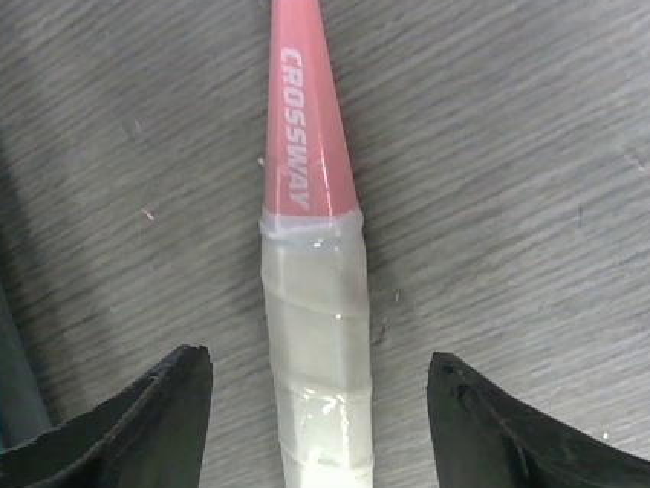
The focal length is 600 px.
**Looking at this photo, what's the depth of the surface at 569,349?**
~160 mm.

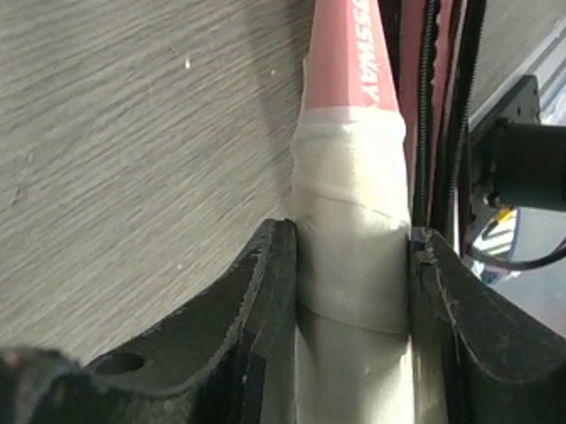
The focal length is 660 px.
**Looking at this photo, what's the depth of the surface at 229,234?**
~285 mm.

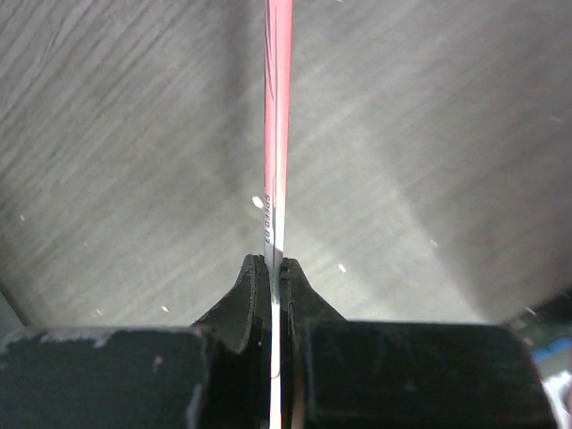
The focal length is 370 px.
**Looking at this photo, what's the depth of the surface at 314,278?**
~195 mm.

